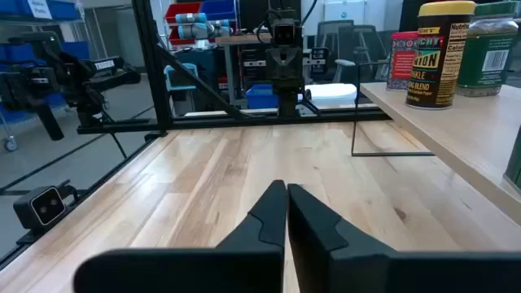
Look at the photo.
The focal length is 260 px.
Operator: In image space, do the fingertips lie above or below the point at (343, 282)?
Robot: Above
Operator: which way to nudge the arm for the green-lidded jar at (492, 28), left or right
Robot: Right
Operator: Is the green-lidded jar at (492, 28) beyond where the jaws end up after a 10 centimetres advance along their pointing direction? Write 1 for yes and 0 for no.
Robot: 1
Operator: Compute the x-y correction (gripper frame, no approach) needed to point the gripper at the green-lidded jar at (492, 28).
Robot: Right by 25.9 centimetres, then up by 8.1 centimetres
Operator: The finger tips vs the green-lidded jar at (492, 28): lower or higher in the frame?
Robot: Lower
